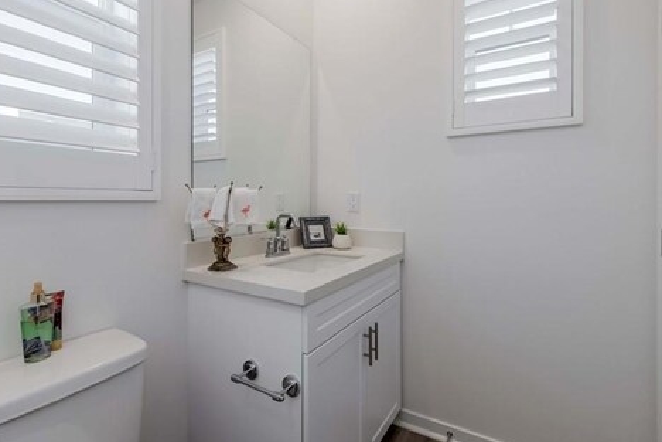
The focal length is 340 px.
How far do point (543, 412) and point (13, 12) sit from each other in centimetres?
222

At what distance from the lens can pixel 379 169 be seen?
174 centimetres

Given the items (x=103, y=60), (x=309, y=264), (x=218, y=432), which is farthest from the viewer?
(x=309, y=264)

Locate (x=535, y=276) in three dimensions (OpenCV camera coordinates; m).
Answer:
(0.86, 0.23, 1.40)

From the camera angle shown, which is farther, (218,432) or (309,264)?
(309,264)

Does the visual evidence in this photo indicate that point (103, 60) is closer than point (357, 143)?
Yes

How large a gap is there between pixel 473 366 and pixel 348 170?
3.68ft

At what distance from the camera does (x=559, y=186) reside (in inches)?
51.7

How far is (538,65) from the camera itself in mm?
1283

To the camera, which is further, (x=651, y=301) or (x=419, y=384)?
(x=419, y=384)

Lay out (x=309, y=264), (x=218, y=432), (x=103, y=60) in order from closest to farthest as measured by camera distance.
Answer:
(x=103, y=60)
(x=218, y=432)
(x=309, y=264)

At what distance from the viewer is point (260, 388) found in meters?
1.08

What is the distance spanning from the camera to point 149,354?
48.2 inches

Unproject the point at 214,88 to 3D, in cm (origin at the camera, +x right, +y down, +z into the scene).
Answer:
(-48, -55, 138)

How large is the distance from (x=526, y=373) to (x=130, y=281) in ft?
5.18

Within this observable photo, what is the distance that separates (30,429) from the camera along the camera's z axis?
791 millimetres

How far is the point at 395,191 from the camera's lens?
5.60ft

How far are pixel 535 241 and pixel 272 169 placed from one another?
1247 mm

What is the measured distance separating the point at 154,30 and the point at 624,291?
1.93 metres

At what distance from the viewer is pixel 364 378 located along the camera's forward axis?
4.59 feet

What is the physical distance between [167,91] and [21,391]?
94 centimetres

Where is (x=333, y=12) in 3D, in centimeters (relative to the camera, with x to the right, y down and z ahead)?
(2, -120, 184)

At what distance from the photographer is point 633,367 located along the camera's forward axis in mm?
1250
